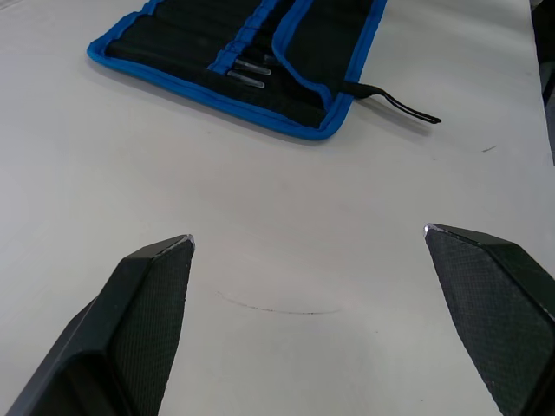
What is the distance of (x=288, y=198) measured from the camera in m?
0.183

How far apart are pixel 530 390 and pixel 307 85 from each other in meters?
0.204

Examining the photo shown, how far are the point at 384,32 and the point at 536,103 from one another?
0.142 m

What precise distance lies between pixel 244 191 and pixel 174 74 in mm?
98

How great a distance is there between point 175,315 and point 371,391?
8.7 cm

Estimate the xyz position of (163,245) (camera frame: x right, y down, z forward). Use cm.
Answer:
(-2.9, 1.0, 8.6)

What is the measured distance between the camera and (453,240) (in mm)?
86

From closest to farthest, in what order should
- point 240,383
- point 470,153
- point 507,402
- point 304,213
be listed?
1. point 507,402
2. point 240,383
3. point 304,213
4. point 470,153

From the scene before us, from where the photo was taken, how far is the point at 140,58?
8.66 inches

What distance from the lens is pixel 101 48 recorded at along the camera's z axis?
0.221 m

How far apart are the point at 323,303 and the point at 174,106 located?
0.145 metres

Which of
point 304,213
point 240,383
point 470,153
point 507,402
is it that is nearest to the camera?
point 507,402

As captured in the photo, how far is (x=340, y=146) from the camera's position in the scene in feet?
0.700

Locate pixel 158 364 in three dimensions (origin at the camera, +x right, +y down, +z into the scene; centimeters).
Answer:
(-2.5, 3.3, 7.2)

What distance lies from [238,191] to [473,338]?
0.417ft

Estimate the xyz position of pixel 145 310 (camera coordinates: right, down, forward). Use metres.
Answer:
(-0.026, 0.020, 0.066)

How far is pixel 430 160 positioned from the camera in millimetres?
221

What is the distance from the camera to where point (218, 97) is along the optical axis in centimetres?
21.1

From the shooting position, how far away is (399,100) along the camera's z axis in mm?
251

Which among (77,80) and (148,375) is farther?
(77,80)

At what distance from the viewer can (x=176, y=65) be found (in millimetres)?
220

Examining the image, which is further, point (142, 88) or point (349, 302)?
point (142, 88)

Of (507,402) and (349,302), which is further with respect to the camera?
(349,302)
